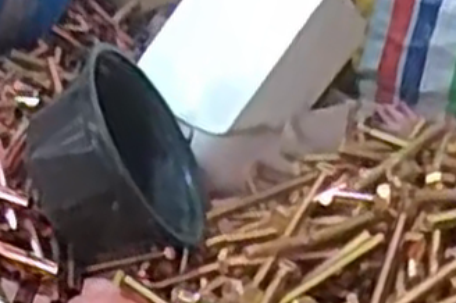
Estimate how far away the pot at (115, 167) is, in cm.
81.2
